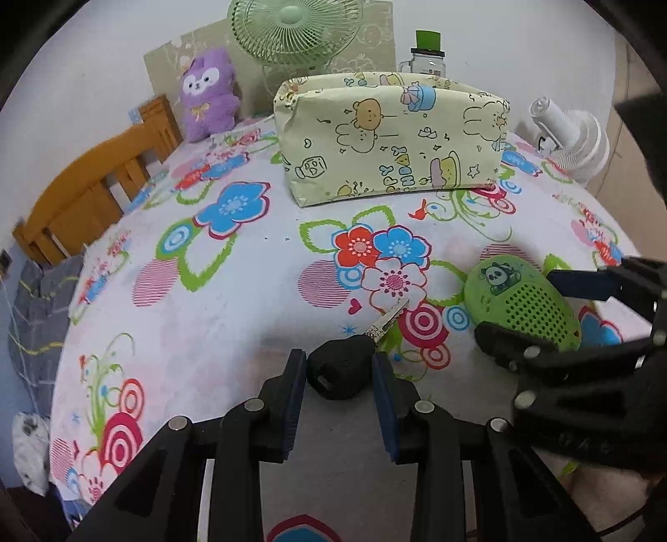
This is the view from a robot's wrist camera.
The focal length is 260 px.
How far does point (240, 412) lie from the point of view of this shot? Spell it out.
Answer: Seventy millimetres
Can you tell if point (204, 123) is closer to the camera than point (452, 325)? Answer yes or no.
Answer: No
Are the camera and point (371, 95) separated by more than 100 millimetres? Answer yes or no.
Answer: Yes
Checking: how far is point (527, 219) from my camera right now? Spell it out.
Answer: One hundred eighty-five millimetres
Along the viewing direction, how far away is point (343, 497)? Spell it out.
Answer: Ninety millimetres
distance from camera to point (358, 467)? Spell it out.
Answer: Ninety-nine millimetres
If I drew a straight line from point (204, 123) to point (371, 95), how long would it be? Spell it out.
Answer: Four hundred fifty-three millimetres
What is the distance between point (527, 219) and point (240, 412), measured point to point? Spell it out.
Answer: Two hundred sixty-two millimetres
